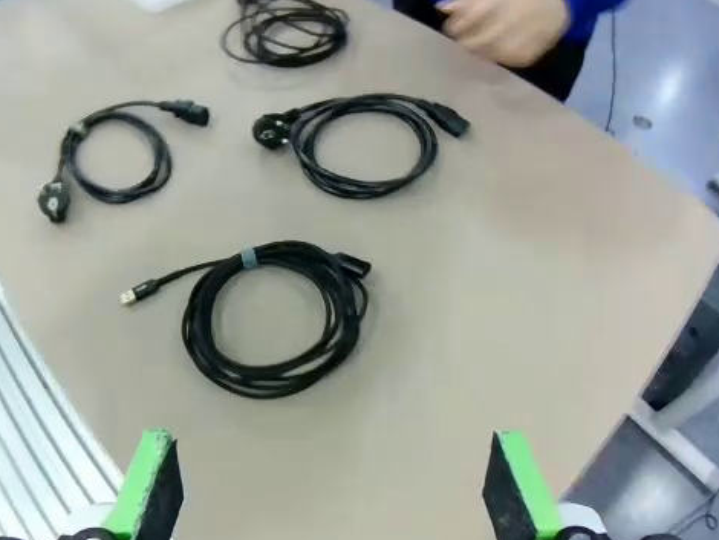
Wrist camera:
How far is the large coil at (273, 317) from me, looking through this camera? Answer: about 466 millimeters
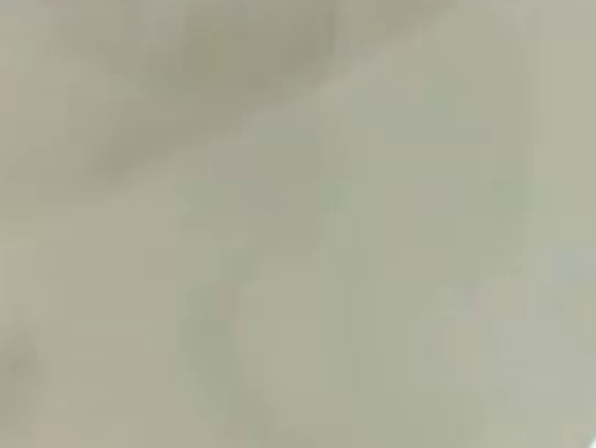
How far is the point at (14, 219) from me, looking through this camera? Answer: about 327 millimeters
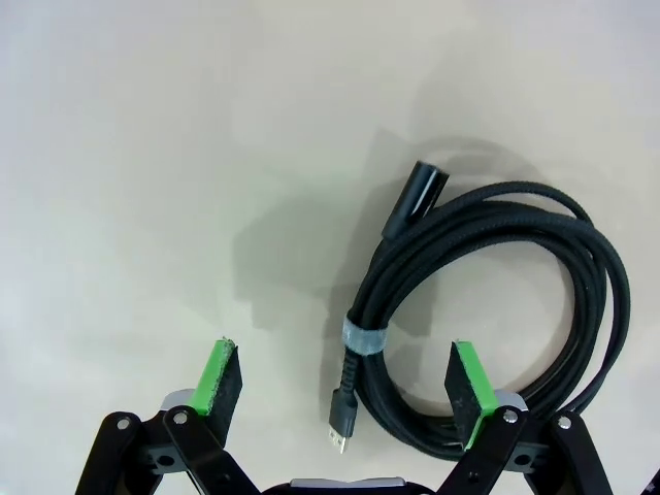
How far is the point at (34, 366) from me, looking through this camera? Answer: about 192 millimeters
